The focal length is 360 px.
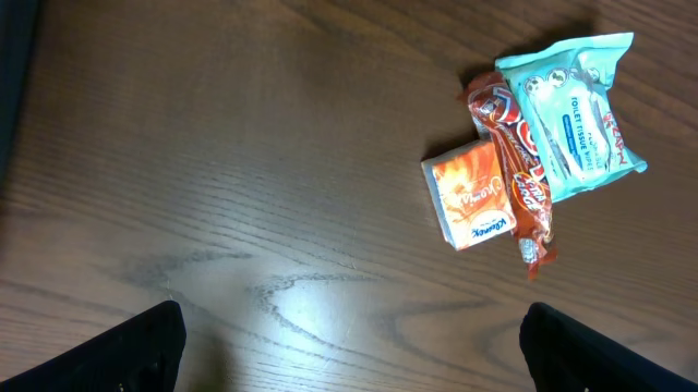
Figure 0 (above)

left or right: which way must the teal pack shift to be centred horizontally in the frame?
left
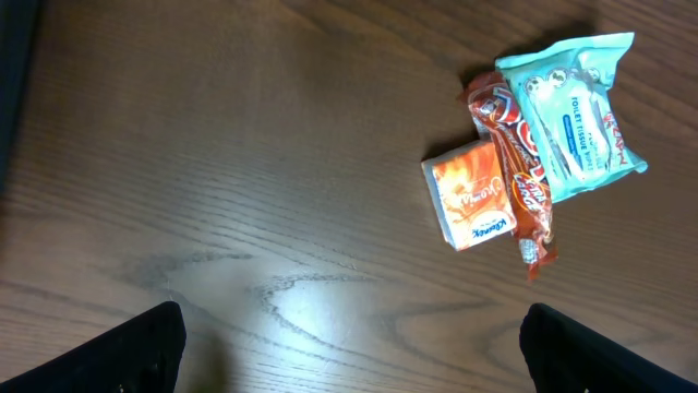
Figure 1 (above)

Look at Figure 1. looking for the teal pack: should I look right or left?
right
